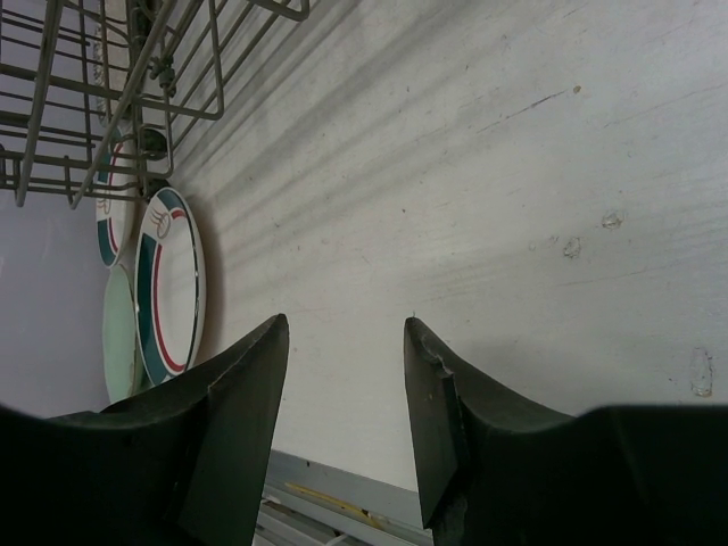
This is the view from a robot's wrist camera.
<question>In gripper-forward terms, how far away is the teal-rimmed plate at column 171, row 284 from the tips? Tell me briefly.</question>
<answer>21.0 centimetres or so.</answer>
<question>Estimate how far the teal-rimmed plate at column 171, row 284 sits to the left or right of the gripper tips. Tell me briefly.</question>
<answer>I'd say 20.0 centimetres left.</answer>
